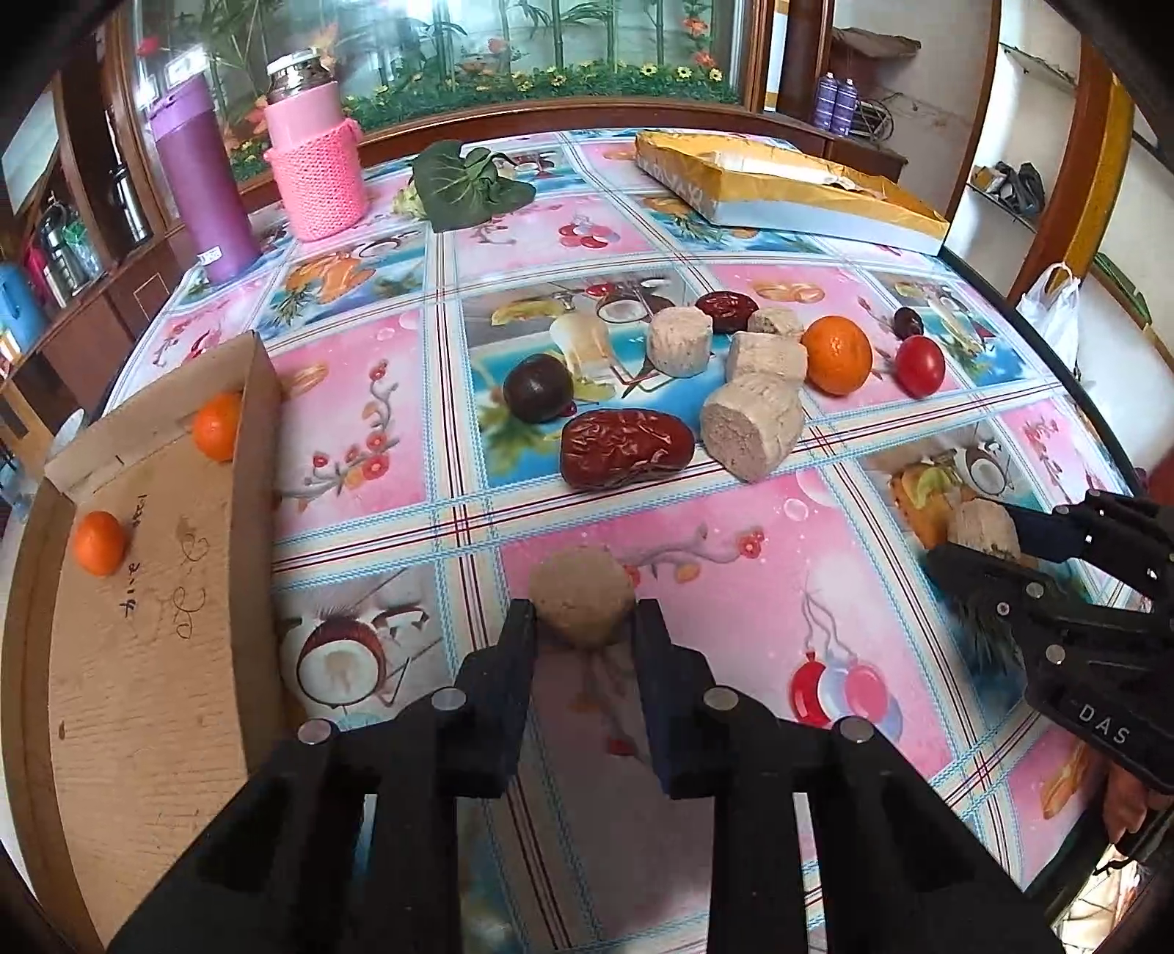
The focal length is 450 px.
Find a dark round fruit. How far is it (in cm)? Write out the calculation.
Pixel: (537, 388)
Endpoints: (504, 403), (572, 377)
Span in pixels = sqrt((572 - 504)^2 + (403 - 377)^2) = 73 px
True span ≈ 2.7 cm
Distance = focal length * true span / span in pixels = 450 * 2.7 / 73 = 16.6 cm
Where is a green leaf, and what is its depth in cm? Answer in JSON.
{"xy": [469, 183], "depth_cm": 27.7}
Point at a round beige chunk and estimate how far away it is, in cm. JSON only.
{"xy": [582, 596], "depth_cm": 11.3}
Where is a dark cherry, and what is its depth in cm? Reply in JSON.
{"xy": [908, 321], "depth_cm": 20.7}
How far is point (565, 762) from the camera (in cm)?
10.6
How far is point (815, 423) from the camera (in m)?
0.17
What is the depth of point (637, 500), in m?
0.15
